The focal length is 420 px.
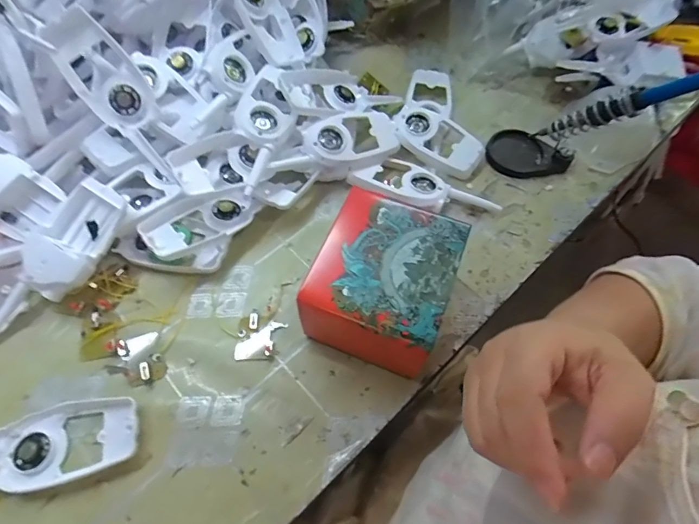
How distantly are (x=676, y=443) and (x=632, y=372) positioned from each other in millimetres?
75

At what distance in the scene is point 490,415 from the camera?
0.186 metres

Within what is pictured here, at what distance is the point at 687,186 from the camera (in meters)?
1.118

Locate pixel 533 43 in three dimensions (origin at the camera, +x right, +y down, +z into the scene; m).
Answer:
(0.238, -0.282, 0.547)

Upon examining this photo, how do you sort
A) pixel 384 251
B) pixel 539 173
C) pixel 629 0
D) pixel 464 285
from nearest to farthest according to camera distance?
pixel 384 251 → pixel 464 285 → pixel 539 173 → pixel 629 0

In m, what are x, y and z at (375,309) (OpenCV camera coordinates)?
(0.019, 0.035, 0.312)

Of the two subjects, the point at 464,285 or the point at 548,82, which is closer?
the point at 464,285

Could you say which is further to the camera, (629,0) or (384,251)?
(629,0)

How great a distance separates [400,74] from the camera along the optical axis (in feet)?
1.970

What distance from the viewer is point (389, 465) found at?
1.409 ft

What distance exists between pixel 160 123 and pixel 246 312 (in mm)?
211

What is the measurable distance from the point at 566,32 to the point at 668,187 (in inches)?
32.86

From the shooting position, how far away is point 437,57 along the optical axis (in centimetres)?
58.8

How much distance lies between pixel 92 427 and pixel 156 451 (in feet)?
0.196

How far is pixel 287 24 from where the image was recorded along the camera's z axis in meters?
0.490

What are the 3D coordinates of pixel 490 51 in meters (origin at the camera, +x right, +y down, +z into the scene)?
(0.190, -0.282, 0.567)

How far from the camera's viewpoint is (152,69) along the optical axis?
1.410 feet

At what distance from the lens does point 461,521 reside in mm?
323

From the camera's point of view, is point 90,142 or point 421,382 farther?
point 90,142

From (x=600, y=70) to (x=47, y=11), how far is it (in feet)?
2.012

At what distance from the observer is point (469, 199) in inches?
18.26

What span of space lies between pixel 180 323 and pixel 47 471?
0.490 ft

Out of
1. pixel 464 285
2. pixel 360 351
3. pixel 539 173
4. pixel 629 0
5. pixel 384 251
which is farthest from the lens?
pixel 629 0
